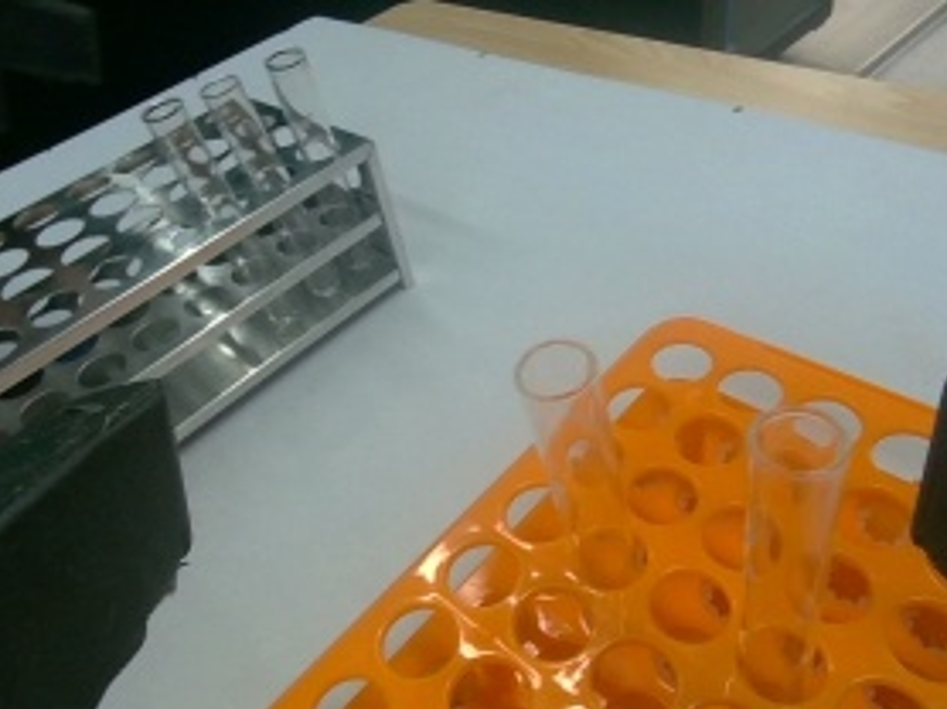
the test tube at (802,444) span across = 0.013 meters
closer: the test tube at (802,444) or the orange plastic rack = The test tube
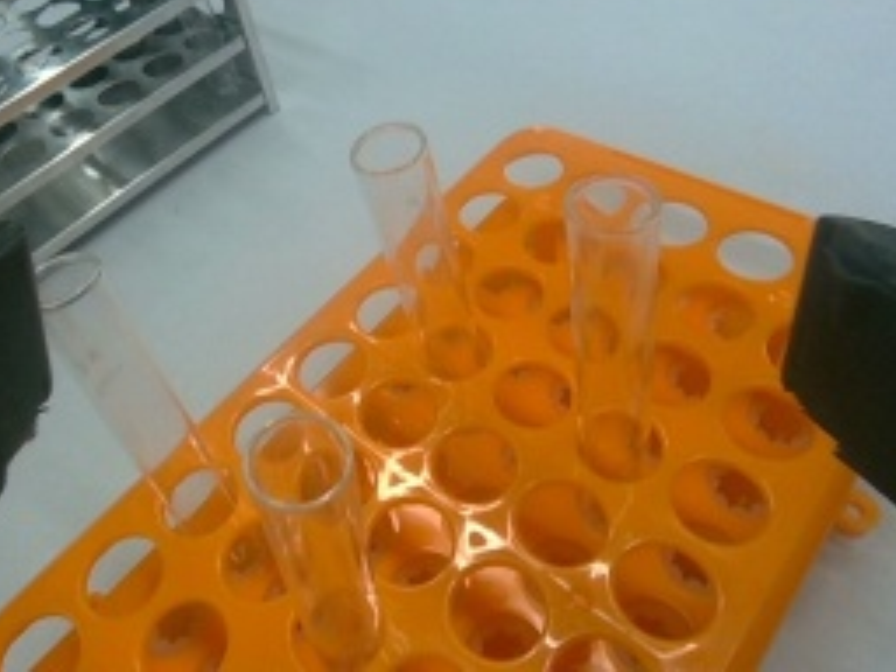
closer: the test tube at (610,201) or the metal rack at (64,85) = The test tube
